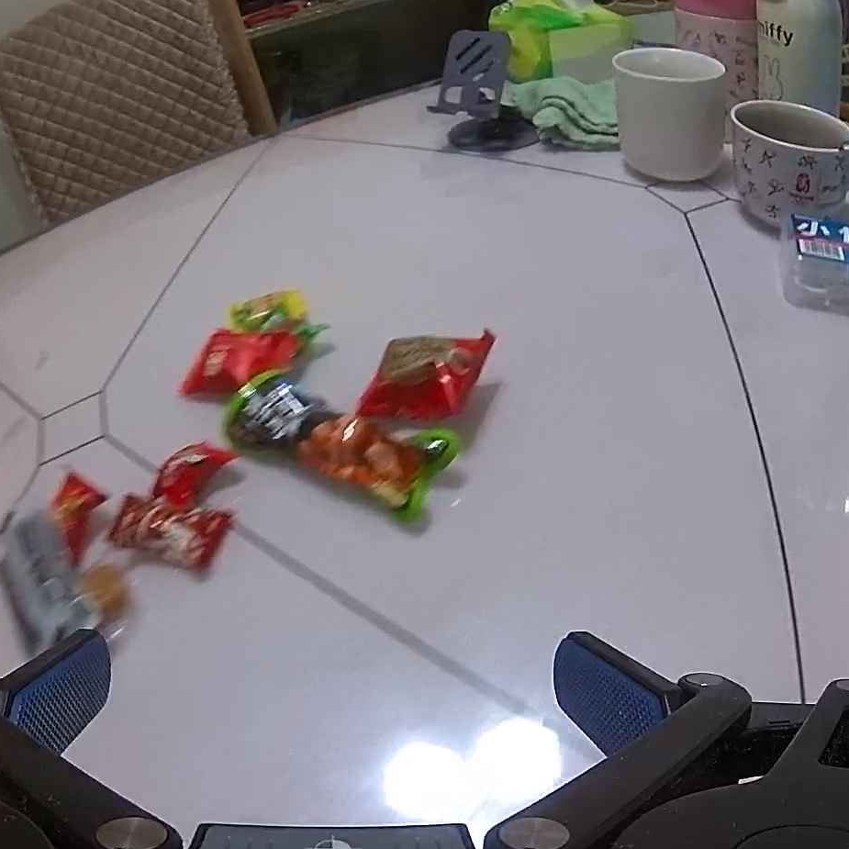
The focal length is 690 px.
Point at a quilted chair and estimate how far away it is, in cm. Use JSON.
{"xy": [114, 84], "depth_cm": 105.1}
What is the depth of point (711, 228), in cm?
38.0
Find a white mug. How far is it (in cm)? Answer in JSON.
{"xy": [668, 112], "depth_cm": 37.9}
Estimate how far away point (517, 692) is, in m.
0.23
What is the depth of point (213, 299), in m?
0.46
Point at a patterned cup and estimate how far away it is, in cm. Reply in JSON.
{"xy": [787, 159], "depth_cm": 31.1}
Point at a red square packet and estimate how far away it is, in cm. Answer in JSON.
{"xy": [233, 365], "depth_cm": 35.7}
